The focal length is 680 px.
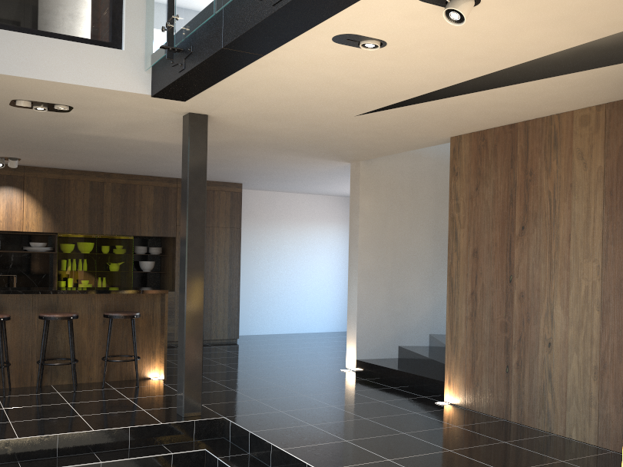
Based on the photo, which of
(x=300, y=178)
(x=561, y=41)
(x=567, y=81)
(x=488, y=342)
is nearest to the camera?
(x=561, y=41)

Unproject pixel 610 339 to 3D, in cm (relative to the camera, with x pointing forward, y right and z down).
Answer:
(523, 231, 82)

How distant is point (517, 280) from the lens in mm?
6084

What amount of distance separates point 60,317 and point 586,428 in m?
5.06

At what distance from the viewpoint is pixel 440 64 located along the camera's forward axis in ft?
14.6

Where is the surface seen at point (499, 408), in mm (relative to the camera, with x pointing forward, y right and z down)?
(6191, 1728, 1605)

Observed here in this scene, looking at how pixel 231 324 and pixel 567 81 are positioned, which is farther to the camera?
pixel 231 324

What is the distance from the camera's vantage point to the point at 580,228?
218 inches

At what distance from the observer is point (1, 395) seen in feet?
21.9

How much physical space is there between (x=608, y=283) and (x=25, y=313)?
5688 mm

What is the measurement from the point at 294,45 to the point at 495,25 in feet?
3.83

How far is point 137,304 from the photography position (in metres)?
7.79

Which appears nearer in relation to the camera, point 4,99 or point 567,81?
point 567,81

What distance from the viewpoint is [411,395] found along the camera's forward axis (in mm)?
7185

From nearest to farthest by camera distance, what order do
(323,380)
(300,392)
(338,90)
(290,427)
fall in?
(338,90)
(290,427)
(300,392)
(323,380)

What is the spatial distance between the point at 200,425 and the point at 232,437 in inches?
12.1

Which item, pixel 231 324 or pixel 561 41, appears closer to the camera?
pixel 561 41

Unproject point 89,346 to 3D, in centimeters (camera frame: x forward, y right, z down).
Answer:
(751, -246, 126)

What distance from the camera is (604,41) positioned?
4892mm

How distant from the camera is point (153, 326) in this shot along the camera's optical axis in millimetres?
7864

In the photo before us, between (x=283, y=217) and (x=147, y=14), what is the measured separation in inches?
305

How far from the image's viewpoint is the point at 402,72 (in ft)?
15.3

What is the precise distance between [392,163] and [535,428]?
4.15 metres
